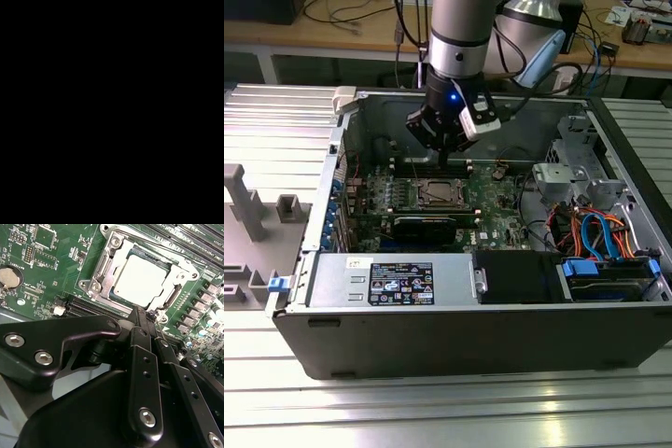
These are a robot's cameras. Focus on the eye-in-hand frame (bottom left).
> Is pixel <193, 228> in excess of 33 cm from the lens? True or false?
false
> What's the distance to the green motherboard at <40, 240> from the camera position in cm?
approx. 18.0 cm
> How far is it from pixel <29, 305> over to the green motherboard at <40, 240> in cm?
approx. 7.0 cm
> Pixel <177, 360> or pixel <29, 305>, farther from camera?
pixel <29, 305>
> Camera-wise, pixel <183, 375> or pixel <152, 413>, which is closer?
pixel <152, 413>
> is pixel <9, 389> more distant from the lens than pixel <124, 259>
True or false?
false
